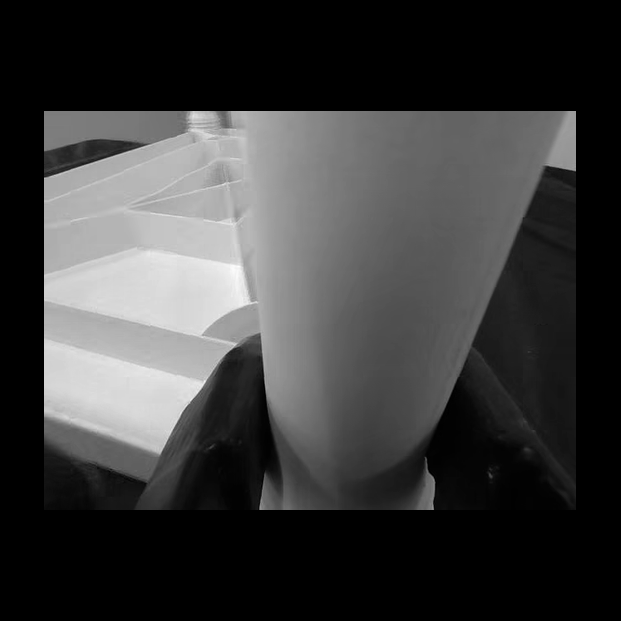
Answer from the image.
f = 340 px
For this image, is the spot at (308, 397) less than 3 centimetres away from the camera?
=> No.
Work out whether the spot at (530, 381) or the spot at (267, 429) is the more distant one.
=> The spot at (530, 381).
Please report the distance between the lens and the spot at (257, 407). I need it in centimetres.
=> 6 centimetres.
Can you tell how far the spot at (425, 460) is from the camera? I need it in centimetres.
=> 7 centimetres.
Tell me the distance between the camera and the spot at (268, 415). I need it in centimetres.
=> 6 centimetres.
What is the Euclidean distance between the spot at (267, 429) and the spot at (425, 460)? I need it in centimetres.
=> 3 centimetres.
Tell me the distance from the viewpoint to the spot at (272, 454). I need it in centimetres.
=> 7 centimetres.
